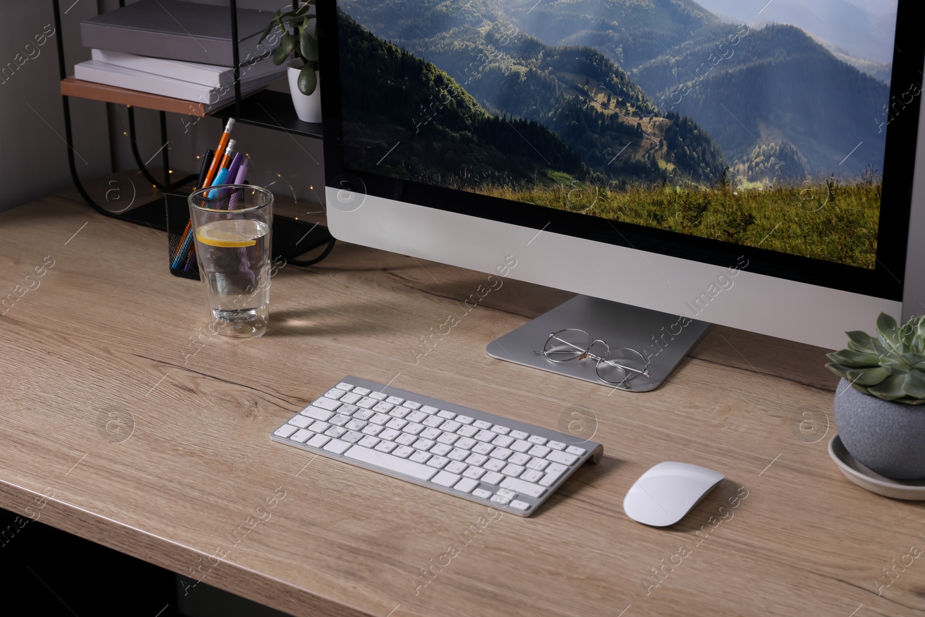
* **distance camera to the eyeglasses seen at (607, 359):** 1.2 m
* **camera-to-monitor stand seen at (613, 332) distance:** 1.3 m
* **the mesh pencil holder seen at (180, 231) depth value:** 1.4 m
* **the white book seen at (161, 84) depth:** 1.4 m
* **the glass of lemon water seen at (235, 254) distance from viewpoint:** 1.3 m
